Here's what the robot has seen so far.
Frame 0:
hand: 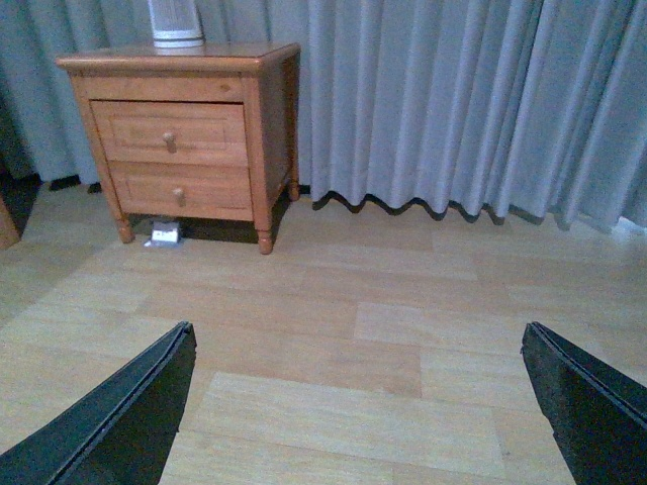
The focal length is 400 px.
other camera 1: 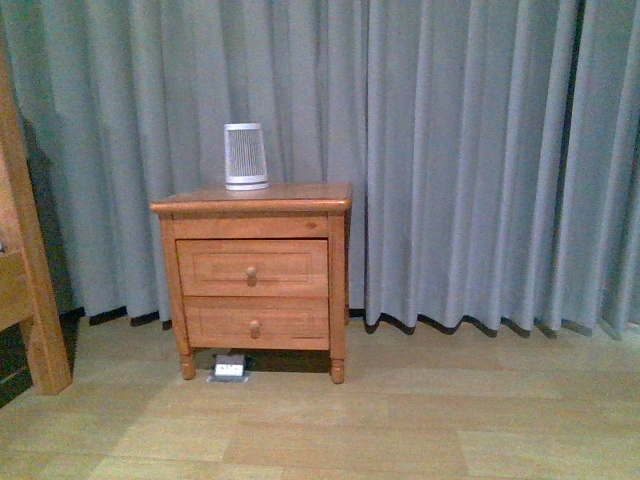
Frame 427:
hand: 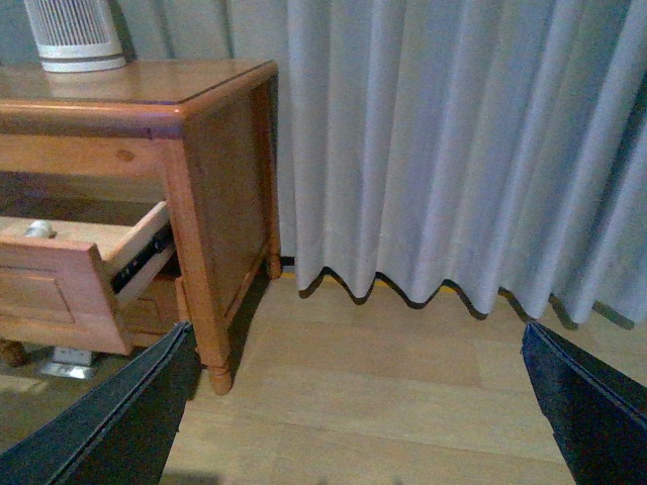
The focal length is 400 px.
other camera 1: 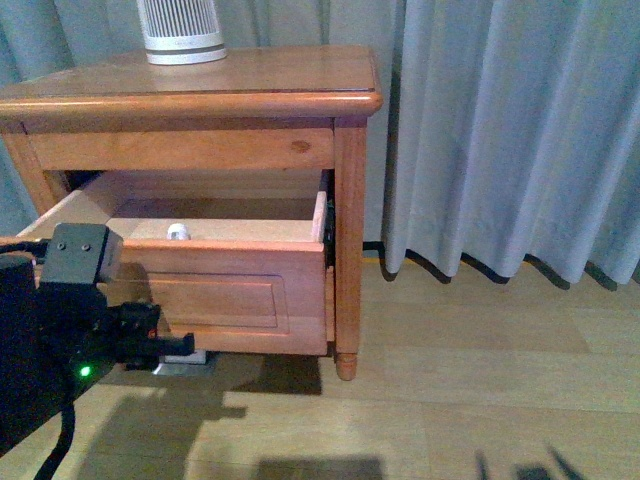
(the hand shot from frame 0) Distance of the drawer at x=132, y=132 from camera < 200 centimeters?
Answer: Yes
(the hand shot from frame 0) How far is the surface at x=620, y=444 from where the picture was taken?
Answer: Roughly 7.2 centimeters
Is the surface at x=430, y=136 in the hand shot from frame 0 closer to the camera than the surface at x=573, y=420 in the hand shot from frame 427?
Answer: No
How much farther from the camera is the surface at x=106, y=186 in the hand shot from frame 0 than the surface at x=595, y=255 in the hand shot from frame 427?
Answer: 26.3 centimeters
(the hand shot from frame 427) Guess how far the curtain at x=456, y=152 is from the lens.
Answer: Roughly 74.2 centimeters
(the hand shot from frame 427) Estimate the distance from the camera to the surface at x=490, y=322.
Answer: Roughly 87.8 centimeters
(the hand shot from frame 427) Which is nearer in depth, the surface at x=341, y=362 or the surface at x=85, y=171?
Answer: The surface at x=85, y=171
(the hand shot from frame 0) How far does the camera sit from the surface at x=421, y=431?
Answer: Roughly 66.5 centimeters
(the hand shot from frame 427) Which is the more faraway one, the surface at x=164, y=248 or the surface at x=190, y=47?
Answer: The surface at x=190, y=47
